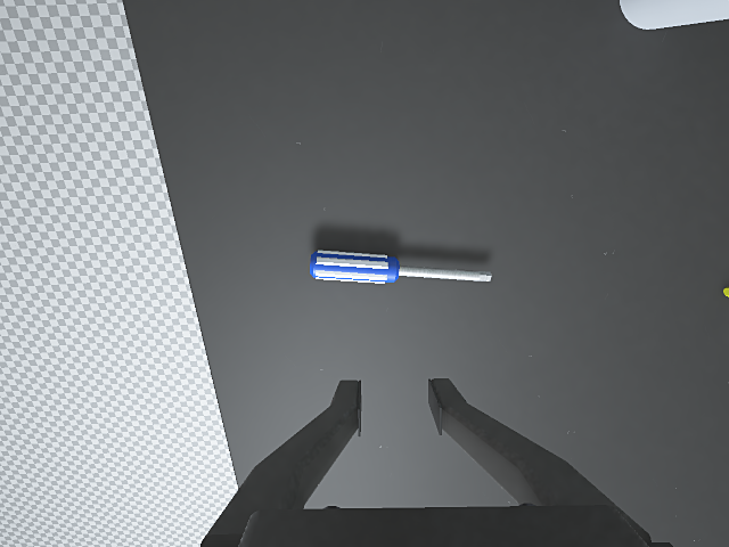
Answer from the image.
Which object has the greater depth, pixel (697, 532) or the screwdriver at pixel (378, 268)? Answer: Pixel (697, 532), it's more distant.
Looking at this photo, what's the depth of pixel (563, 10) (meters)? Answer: 0.242 m, roughly.
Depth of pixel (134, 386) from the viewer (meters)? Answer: It's about 1.112 m away.
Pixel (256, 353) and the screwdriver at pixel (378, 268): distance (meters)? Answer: Roughly 0.142 m in a straight line.
